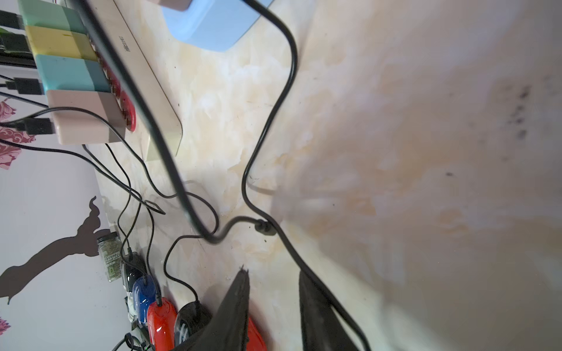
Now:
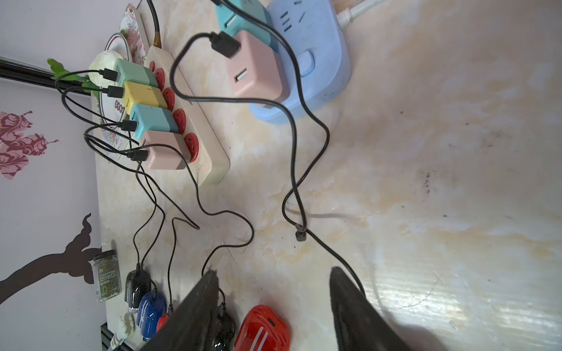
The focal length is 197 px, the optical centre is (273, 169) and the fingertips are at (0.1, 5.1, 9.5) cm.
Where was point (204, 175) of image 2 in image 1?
[146, 147]
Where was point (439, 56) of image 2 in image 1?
out of view
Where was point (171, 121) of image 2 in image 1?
[97, 77]
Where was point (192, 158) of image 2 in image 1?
[131, 125]
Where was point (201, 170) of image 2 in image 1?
[142, 140]
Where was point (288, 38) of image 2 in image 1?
out of view
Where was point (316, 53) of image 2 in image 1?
out of view
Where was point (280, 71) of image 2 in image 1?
out of view
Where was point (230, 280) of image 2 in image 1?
[204, 273]
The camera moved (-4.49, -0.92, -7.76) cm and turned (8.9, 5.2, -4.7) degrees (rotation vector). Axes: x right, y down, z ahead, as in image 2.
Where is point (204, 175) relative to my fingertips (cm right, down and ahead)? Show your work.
Match in image 1: (146, 147)
Lens distortion: small
Without the rotation = (146, 147) rotated by (-8.9, -5.2, 4.7) degrees = (122, 166)
Parallax in x = 122 - 204 = -82 px
Pixels from centre = 122 - 273 = -151 px
Depth = (focal length × move right - pixels from centre × move ahead) / parallax = (197 × (-4.49) - (-151) × (-7.76)) / (-82) = (-884.53 - 1171.76) / (-82) = -2056.29 / (-82) = 25.1 cm
Right of the camera = (x - centre x) × depth / focal length = (204 - 273) × 25.1 / 197 = -8.8 cm
Down from the camera = (y - centre y) × depth / focal length = (175 - 169) × 25.1 / 197 = 0.8 cm
From the fingertips = (right, down, depth) - fingertips = (-8.8, 0.8, 25.1) - (0.1, 5.1, 9.5) = (-8.9, -4.3, 15.6) cm
Between the fingers? no
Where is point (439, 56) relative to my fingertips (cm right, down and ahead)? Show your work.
Match in image 1: out of view, so can't triangulate
Depth by eye ≈ 13.7 cm
Right of the camera ≈ 11.6 cm
Down from the camera ≈ -7.3 cm
From the fingertips = (right, down, depth) - fingertips = (11.6, -7.3, 13.7) - (0.1, 5.1, 9.5) = (11.5, -12.4, 4.2) cm
Between the fingers? no
